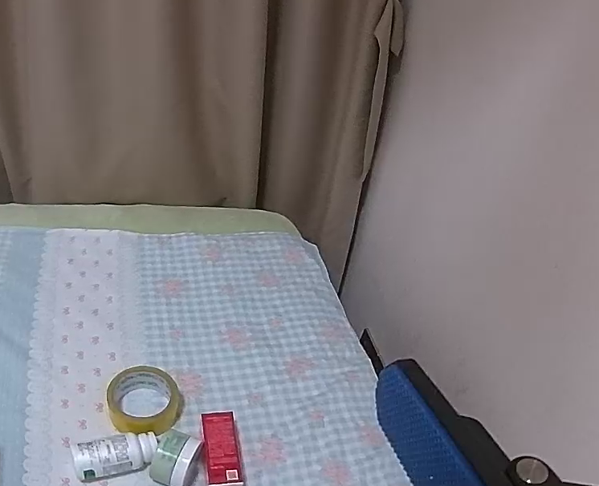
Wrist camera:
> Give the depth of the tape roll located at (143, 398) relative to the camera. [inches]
It's about 24 inches away.
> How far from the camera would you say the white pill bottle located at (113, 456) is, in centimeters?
Maybe 51 centimeters.
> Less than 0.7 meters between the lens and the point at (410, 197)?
No.
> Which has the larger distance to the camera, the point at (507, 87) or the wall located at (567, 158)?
The point at (507, 87).
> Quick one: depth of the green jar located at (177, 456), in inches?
Somewhere near 19 inches.
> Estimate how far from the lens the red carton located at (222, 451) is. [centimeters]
Roughly 53 centimeters.
